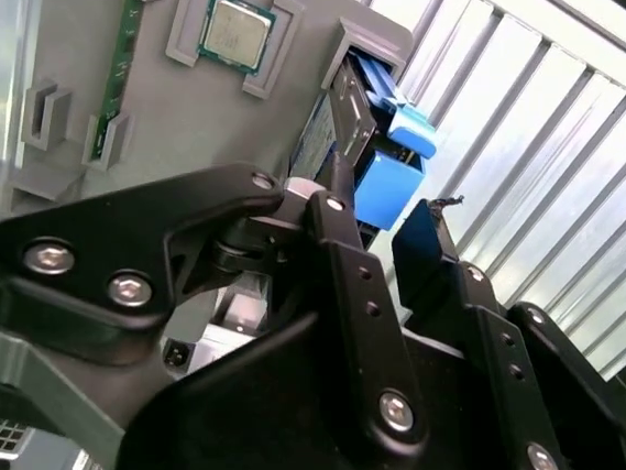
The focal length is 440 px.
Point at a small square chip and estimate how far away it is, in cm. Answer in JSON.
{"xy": [237, 25], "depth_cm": 24.9}
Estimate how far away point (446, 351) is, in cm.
9.0
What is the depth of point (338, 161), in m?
0.149
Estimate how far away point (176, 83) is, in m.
0.276
